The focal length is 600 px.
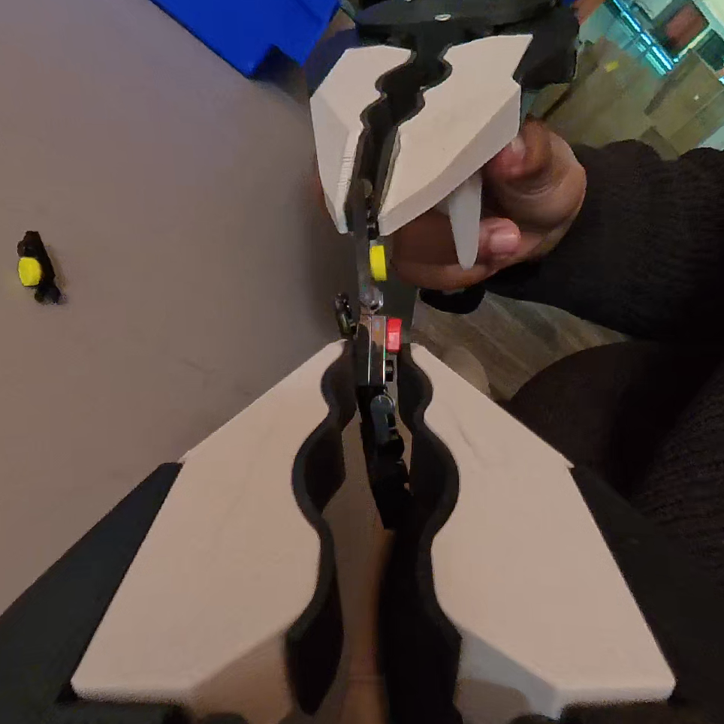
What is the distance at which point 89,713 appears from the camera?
60 mm

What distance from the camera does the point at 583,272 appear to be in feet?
1.148

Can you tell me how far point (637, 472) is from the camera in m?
0.244

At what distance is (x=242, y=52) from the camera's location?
33.9 cm

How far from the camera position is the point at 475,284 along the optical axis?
11.40 inches

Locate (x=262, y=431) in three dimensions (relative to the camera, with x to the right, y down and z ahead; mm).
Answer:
(-16, 12, 103)

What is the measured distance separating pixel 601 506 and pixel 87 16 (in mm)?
305

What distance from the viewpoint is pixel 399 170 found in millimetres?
148

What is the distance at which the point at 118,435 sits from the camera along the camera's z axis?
17.1cm

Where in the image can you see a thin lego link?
[374, 312]

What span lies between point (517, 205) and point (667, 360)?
122 mm

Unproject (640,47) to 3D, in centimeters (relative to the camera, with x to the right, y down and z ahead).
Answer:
(222.6, -245.9, 492.4)

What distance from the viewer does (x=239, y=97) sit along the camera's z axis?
0.332 meters

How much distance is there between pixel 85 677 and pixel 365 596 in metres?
0.138
